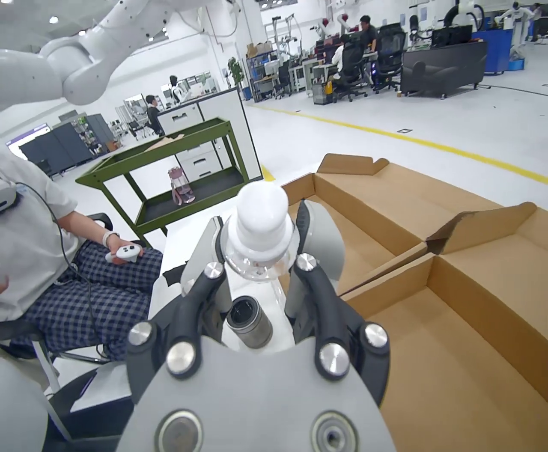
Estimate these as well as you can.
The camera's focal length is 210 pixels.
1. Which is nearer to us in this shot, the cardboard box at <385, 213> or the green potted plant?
the cardboard box
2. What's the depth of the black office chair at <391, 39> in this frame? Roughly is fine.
3.49m
